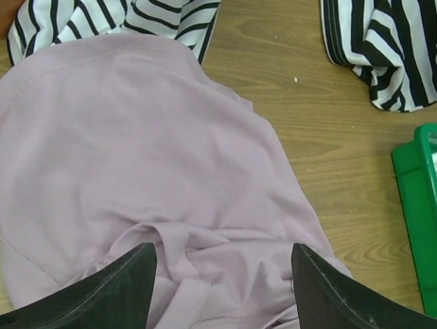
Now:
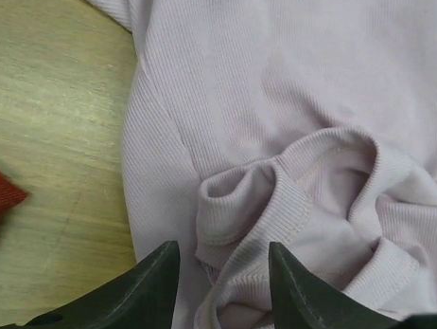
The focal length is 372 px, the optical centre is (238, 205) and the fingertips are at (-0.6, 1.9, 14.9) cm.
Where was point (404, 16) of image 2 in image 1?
[160, 144]
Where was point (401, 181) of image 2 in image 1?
[187, 239]
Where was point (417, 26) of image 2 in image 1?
[170, 146]
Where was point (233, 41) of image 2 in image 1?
[55, 201]
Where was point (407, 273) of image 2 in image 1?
[202, 292]
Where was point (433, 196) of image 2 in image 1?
[214, 239]
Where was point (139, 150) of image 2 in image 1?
[16, 283]
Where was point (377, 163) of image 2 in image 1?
[162, 238]
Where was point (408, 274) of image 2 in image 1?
[203, 293]
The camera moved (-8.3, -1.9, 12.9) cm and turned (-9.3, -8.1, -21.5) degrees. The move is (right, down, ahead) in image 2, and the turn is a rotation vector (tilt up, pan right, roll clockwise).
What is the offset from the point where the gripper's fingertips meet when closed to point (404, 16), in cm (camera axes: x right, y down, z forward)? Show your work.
In image 1: (160, 144)
Lens distortion: small
With the camera's turn undone = (160, 144) rotated by (9.3, 8.1, 21.5) degrees = (250, 67)
Disparity in x = 250 − 404 = -154 px
Pixels from centre = 250 − 238 = 12 px
Depth = (focal length × move right − pixels from centre × move ahead) / disparity = (372 × (-8.3) − 12 × 12.9) / (-154) = (-3087.6 − 154.8) / (-154) = -3242.4 / (-154) = 21.1 cm
Right of the camera ≈ 9.5 cm
Down from the camera ≈ -10.9 cm
From the fingertips = (right, down, depth) − fingertips = (9.5, -10.9, 21.1) − (-0.6, 1.9, 14.9) = (10.1, -12.8, 6.2) cm
Would the fingertips close on that exact spot? no
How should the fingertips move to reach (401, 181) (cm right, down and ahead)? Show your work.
In image 1: (187, 239)
Lens distortion: small
With the camera's turn undone = (187, 239) rotated by (9.3, 8.1, 21.5) degrees = (241, 169)
Disparity in x = 241 − 401 = -160 px
Pixels from centre = 241 − 238 = 3 px
Depth = (focal length × move right − pixels from centre × move ahead) / disparity = (372 × (-8.3) − 3 × 12.9) / (-160) = (-3087.6 − 38.7) / (-160) = -3126.3 / (-160) = 19.5 cm
Right of the camera = (x − centre x) × depth / focal length = (401 − 238) × 19.5 / 372 = 8.5 cm
Down from the camera = (y − centre y) × depth / focal length = (181 − 205) × 19.5 / 372 = -1.3 cm
From the fingertips = (right, down, depth) − fingertips = (8.5, -1.3, 19.5) − (-0.6, 1.9, 14.9) = (9.1, -3.2, 4.6) cm
Would the fingertips close on that exact spot? no
